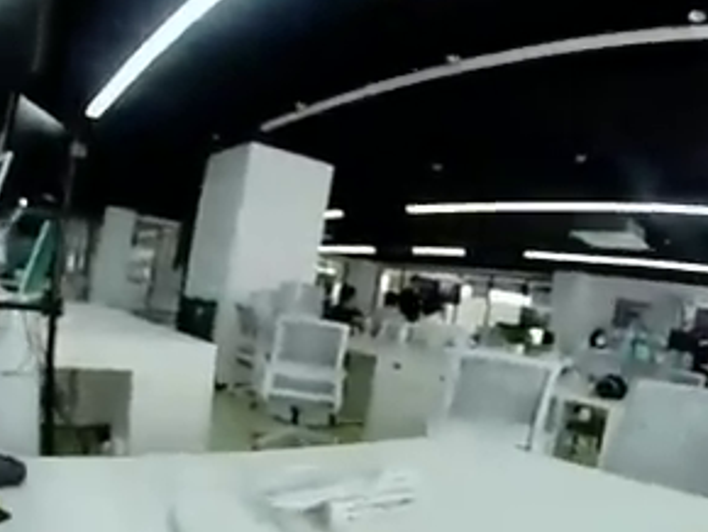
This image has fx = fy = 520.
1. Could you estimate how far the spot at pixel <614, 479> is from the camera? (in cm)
Around 83 cm.
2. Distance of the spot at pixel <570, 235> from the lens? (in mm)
Around 4343 mm.
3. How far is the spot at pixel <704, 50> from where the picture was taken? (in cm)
Around 216 cm.
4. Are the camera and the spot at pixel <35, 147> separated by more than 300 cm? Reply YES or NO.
NO.
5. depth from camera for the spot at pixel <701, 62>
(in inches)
Around 89 in.
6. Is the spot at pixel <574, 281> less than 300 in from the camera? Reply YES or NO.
YES.
